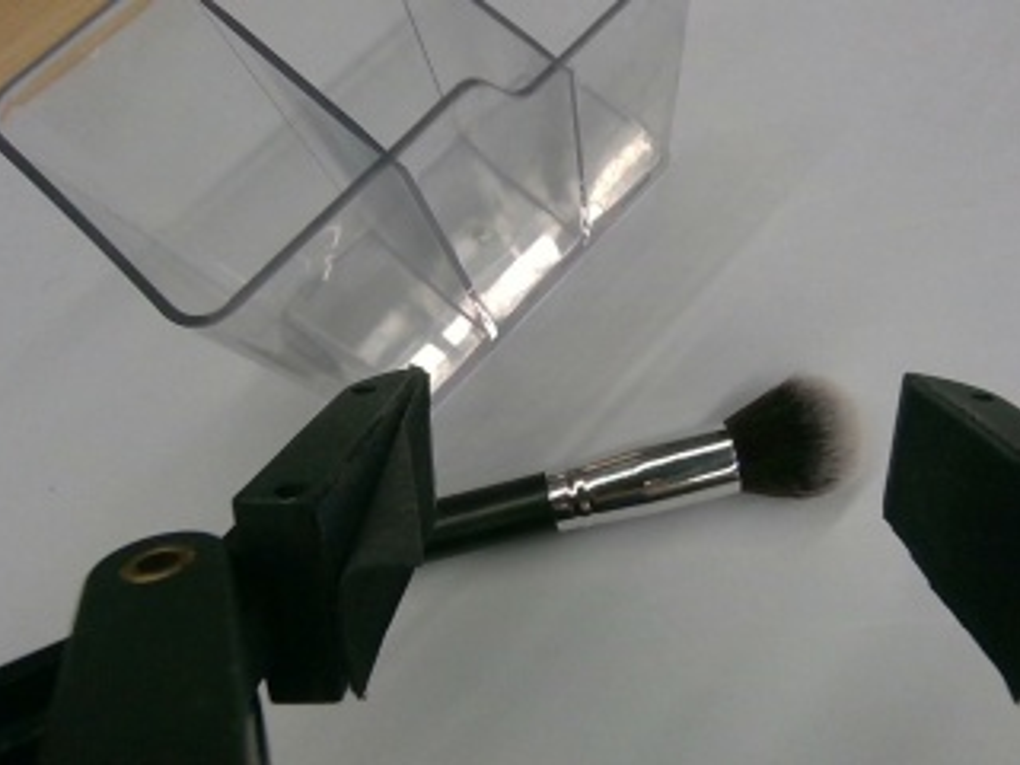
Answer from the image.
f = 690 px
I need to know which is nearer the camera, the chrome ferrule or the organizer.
The organizer is in front.
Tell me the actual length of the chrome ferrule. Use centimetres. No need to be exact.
Probably 5 cm.
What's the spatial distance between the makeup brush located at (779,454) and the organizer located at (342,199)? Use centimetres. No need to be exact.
Estimated: 12 cm.
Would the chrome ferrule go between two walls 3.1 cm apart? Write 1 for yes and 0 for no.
1
